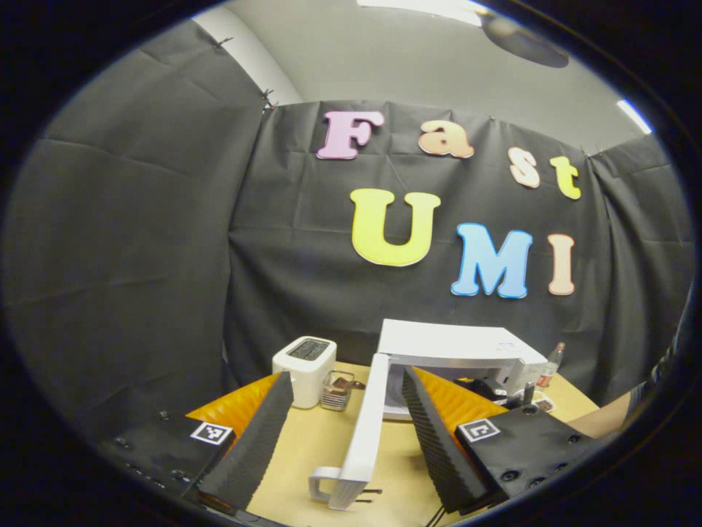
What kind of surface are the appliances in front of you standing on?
A light wooden-looking table
Estimate depth: the white toaster located at (x=305, y=359). Give it in cm. No need to be exact.
around 55 centimetres
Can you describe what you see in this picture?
Two black and orange gripper fingers reach over a table holding a white microwave with its door open and other items, in front of a black curtain with colorful letters spelling "Fast UMI".
Is the distance from the camera to the white microwave located at (x=453, y=344) smaller than the distance from the camera to the point at (x=225, y=145)?
yes
What's the spatial distance between the white microwave located at (x=453, y=344) and the white toaster located at (x=305, y=359), in cm? No need to be exact.
around 38 centimetres
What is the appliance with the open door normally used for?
Heating food
What's the straight distance from the point at (x=232, y=127) over to the point at (x=229, y=236), in cm? No need to be exact.
around 54 centimetres
